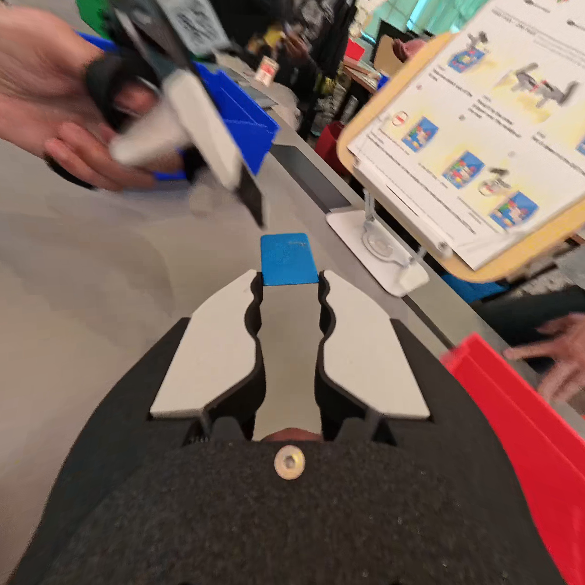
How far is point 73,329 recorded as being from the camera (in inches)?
9.02

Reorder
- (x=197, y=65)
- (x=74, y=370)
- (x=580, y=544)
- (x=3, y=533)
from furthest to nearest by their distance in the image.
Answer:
(x=197, y=65)
(x=580, y=544)
(x=74, y=370)
(x=3, y=533)

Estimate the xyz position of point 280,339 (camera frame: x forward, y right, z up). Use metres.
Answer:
(0.309, -0.015, -0.059)

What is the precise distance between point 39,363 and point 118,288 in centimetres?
9.2

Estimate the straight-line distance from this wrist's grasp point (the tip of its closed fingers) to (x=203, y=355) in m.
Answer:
0.08

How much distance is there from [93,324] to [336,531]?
281 millimetres

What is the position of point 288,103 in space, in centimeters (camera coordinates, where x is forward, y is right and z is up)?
(115.8, -1.8, 89.0)

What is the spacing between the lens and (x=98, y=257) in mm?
279

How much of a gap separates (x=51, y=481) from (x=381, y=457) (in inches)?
9.56

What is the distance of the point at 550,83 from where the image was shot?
309mm

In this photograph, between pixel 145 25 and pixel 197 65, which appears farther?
pixel 197 65

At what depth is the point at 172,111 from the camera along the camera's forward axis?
126mm

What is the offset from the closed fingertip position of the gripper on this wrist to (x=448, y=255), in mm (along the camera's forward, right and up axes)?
(203, 221, 42)

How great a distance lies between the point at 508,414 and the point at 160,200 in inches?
21.29

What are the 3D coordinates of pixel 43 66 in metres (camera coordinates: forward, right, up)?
(0.142, -0.145, 0.131)

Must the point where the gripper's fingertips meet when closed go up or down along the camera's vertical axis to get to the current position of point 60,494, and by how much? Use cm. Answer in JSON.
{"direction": "down", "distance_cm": 4.9}

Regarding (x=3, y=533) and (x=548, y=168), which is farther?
(x=548, y=168)

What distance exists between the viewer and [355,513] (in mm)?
43

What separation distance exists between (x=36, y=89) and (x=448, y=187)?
43.3 cm

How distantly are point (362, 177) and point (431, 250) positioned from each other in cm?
16.1

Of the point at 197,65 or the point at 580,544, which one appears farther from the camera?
the point at 197,65

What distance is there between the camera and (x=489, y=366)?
0.29m

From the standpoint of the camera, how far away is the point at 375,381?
7.0 cm

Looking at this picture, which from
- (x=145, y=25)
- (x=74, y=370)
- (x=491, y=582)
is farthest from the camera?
(x=74, y=370)

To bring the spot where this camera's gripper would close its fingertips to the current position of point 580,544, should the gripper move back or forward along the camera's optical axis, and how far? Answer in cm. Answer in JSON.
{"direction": "forward", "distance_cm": 9.3}

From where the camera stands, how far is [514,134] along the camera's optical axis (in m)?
0.32

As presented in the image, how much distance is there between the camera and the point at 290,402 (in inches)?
10.51
